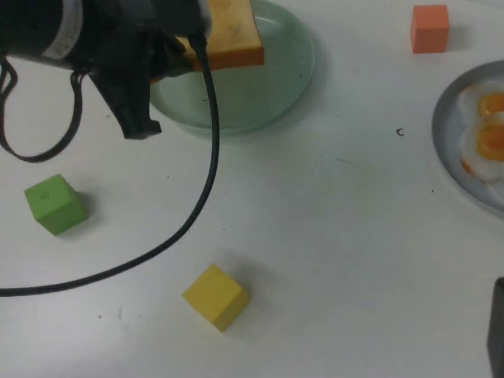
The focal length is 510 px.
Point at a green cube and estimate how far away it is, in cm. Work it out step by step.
Pixel: (52, 197)
Opposite edges: (44, 181), (67, 229)
Size in pixels = √((67 − 44)² + (229 − 181)²) = 53 px
Real size ≈ 4.7 cm
Distance from the camera = focal length × real size ÷ size in pixels = 510 × 4.7 ÷ 53 = 45.2 cm
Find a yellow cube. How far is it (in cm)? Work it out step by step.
Pixel: (215, 296)
Opposite edges: (197, 279), (237, 315)
Size in pixels = √((237 − 197)² + (315 − 279)²) = 54 px
Real size ≈ 4.6 cm
Distance from the camera = focal length × real size ÷ size in pixels = 510 × 4.6 ÷ 54 = 43.4 cm
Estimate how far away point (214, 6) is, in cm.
50.0
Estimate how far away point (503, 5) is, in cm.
60.0
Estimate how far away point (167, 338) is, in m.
0.428
